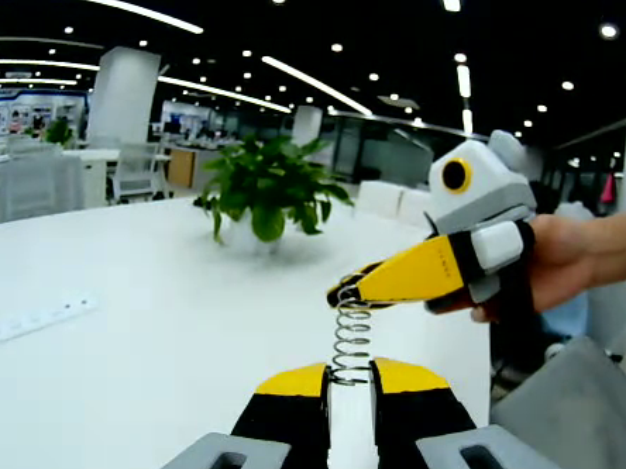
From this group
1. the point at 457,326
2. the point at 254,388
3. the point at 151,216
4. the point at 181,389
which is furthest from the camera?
the point at 151,216

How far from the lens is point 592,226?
0.17 metres

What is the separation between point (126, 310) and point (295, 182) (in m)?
0.43

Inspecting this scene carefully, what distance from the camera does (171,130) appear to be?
5591mm

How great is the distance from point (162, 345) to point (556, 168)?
639.5 cm

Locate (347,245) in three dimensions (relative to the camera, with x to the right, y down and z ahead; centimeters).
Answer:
(10.9, 3.6, 94.2)

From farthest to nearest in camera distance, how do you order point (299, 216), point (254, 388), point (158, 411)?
point (299, 216) → point (254, 388) → point (158, 411)

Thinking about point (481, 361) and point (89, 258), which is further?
point (89, 258)

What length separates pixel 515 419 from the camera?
252 mm

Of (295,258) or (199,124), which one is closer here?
(295,258)

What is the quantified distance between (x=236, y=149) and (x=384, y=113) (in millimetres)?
5502

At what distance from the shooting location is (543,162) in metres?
4.53

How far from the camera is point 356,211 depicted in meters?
1.51

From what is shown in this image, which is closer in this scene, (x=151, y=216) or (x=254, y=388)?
(x=254, y=388)

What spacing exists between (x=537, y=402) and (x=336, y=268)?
562 millimetres

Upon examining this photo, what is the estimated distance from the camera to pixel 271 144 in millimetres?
664

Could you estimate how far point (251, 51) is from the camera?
4.64 metres

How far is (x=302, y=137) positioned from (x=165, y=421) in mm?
5938

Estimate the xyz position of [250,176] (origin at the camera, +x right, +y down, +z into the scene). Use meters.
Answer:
(-0.140, -0.126, 0.643)

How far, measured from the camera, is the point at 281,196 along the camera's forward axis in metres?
0.65

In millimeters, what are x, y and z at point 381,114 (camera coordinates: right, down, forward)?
(1332, -2396, 5511)

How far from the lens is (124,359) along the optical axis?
1.026 feet

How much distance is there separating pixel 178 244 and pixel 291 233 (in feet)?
1.25
